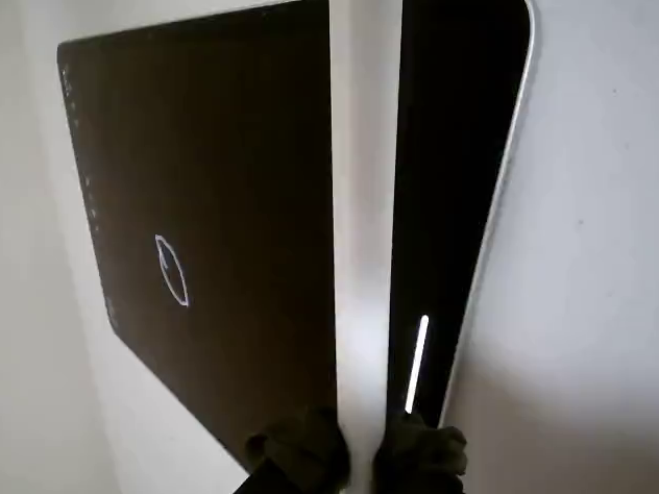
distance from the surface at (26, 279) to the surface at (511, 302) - 17.6 inches
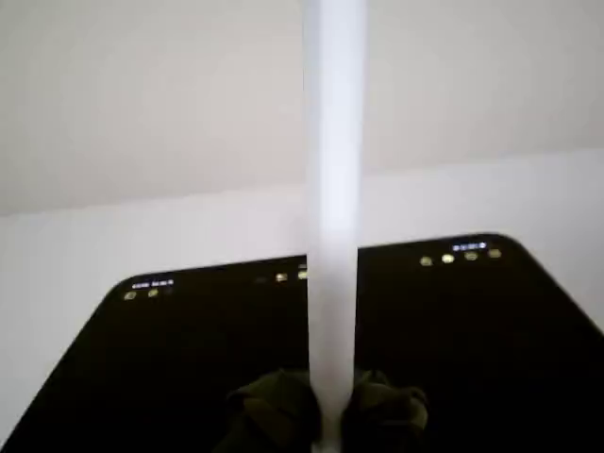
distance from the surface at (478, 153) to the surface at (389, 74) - 4.0 inches
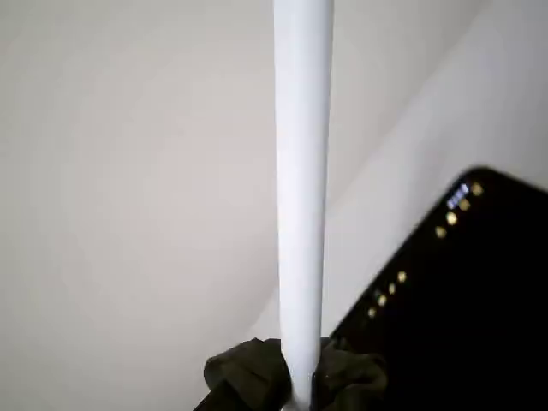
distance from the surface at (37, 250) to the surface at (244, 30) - 11.7 inches
